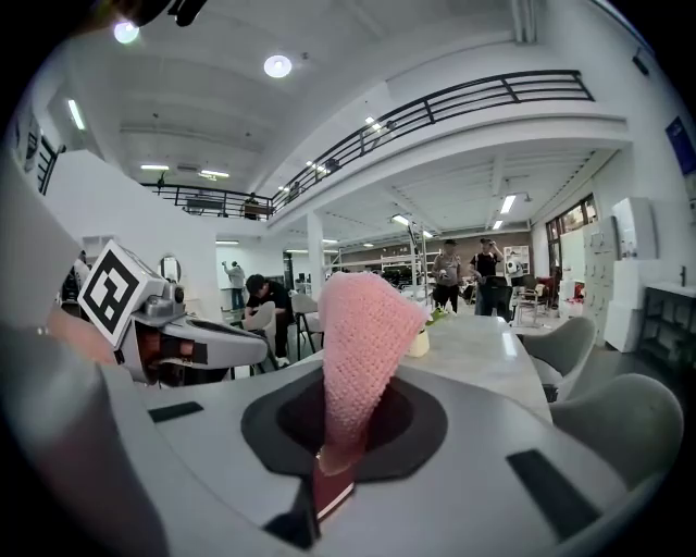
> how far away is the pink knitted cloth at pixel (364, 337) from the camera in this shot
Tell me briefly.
Looking through the camera, the pink knitted cloth at pixel (364, 337) is about 72 millimeters away.
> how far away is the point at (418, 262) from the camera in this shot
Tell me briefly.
Looking through the camera, the point at (418, 262) is about 2283 millimeters away.
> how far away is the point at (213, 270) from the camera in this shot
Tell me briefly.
Looking through the camera, the point at (213, 270) is about 2688 millimeters away.
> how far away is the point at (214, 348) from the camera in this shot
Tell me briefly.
Looking through the camera, the point at (214, 348) is about 107 millimeters away.
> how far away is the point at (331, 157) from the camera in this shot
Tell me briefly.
Looking through the camera, the point at (331, 157) is about 3129 millimeters away.
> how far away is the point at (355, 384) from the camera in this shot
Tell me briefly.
Looking through the camera, the point at (355, 384) is about 69 millimeters away.
